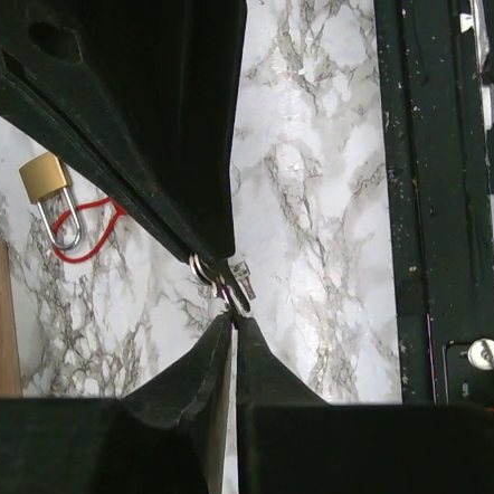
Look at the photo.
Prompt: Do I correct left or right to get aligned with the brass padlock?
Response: left

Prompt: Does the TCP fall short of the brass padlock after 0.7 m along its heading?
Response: no

